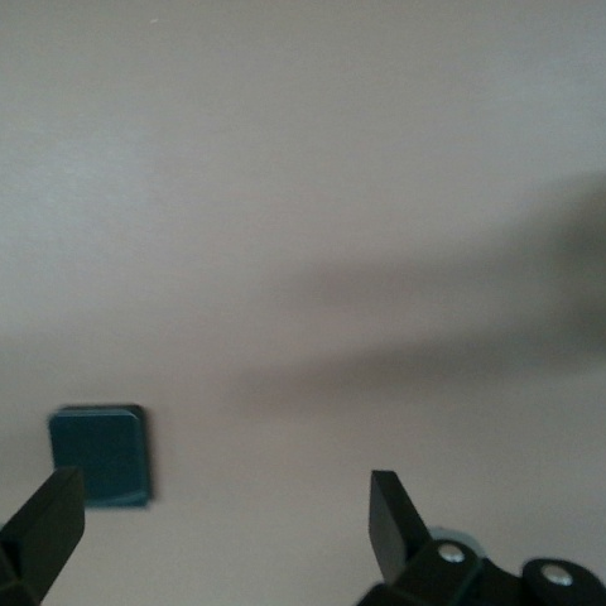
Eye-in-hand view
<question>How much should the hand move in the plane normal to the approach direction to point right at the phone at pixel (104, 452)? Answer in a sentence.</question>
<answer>The sideways and vertical offset from the gripper's axis to the phone at pixel (104, 452) is 11.1cm left and 8.0cm down.</answer>
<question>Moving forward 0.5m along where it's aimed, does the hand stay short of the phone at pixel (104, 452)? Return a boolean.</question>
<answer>false</answer>
